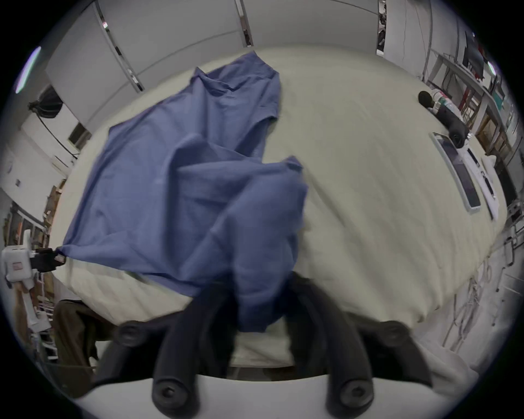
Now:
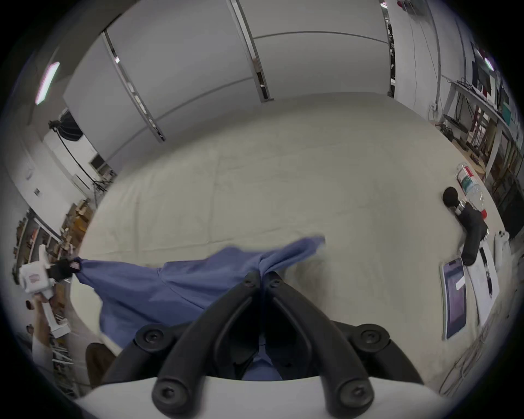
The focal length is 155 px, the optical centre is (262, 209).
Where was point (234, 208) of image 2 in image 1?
hidden
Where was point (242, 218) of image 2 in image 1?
hidden
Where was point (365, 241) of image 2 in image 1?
[347, 94]
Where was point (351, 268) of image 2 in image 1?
[338, 105]
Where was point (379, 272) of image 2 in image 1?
[369, 112]
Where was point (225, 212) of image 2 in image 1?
hidden
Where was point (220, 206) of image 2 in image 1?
hidden
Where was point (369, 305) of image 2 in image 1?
[370, 132]
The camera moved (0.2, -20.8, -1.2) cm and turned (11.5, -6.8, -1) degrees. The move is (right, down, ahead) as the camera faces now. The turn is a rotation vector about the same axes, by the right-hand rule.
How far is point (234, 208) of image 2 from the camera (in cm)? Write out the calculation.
Match in image 1: hidden, so can't triangulate
Depth by eye ≈ 33.0 cm
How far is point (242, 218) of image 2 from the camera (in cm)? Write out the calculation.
Match in image 1: hidden, so can't triangulate
Depth by eye ≈ 31.0 cm
